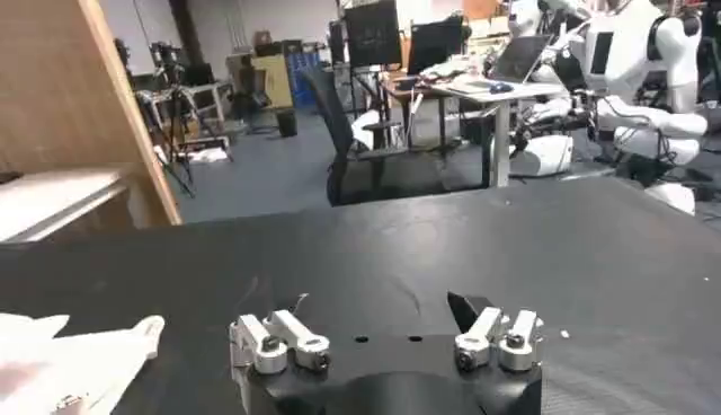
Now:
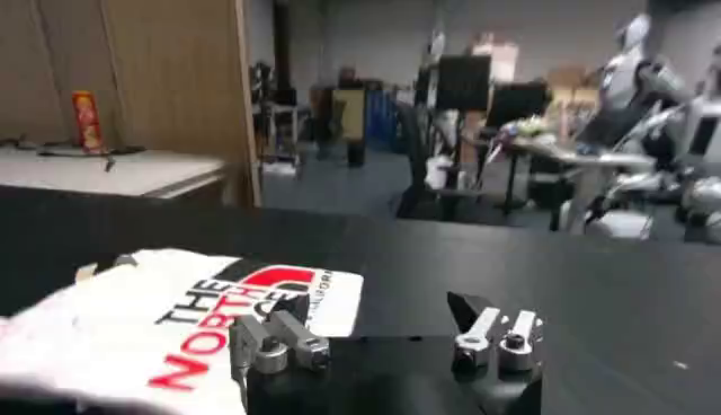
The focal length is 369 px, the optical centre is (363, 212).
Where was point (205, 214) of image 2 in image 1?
[82, 251]
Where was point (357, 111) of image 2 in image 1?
[280, 76]
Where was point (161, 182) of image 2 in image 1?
[38, 217]
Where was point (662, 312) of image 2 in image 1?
[548, 271]
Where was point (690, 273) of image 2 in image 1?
[578, 216]
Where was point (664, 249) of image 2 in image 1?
[558, 192]
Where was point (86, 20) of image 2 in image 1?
out of view
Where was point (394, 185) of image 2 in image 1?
[331, 149]
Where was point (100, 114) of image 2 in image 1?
out of view
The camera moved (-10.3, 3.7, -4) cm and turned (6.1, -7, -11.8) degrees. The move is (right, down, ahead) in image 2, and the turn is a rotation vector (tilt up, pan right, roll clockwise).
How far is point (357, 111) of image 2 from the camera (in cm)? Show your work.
In image 1: (280, 76)
Lens distortion: small
Corrected for the turn = (280, 76) rotated by (-6.1, 7, 11.8) degrees = (352, 112)
Disparity in x = 352 - 357 = -5 px, too small to triangulate
Depth by eye ≈ 707.5 cm
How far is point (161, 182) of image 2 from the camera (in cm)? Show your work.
In image 1: (38, 217)
Lens distortion: small
Corrected for the turn = (38, 217) rotated by (-6.1, 7, 11.8) degrees = (112, 198)
Disparity in x = 112 - 161 = -49 px
Pixels from centre = 112 - 363 = -251 px
Depth = (focal length · move right - pixels from centre · move ahead) / disparity = (369 · (-10.3) - (-251) · (-4)) / (-49) = (-3800.7 - 1004) / (-49) = -4804.7 / (-49) = 98.1 cm
